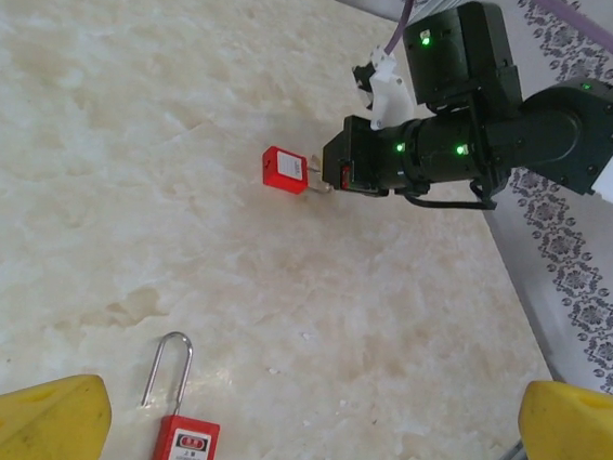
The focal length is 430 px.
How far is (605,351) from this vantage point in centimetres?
64.8

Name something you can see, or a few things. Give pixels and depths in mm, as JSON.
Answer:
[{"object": "padlock", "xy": [183, 452], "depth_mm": 286}]

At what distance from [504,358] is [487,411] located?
3.80 inches

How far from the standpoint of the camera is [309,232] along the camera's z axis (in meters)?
0.463

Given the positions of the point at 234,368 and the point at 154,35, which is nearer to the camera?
the point at 234,368

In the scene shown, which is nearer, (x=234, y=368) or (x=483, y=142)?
(x=483, y=142)

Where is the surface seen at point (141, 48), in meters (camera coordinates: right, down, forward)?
(-0.162, -0.179, 0.425)

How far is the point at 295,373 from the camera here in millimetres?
385

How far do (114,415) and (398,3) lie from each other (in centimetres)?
77.1

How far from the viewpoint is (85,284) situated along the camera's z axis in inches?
12.24

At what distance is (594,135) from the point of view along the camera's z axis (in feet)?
0.866

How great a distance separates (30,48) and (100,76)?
54 millimetres

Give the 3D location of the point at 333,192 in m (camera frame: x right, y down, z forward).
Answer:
(0.032, -0.045, 0.512)

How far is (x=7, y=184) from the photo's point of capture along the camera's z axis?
306 millimetres

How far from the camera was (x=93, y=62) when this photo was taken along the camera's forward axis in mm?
387

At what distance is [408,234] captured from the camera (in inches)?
22.46

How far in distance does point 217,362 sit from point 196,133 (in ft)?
0.725

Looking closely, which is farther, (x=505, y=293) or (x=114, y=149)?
(x=505, y=293)
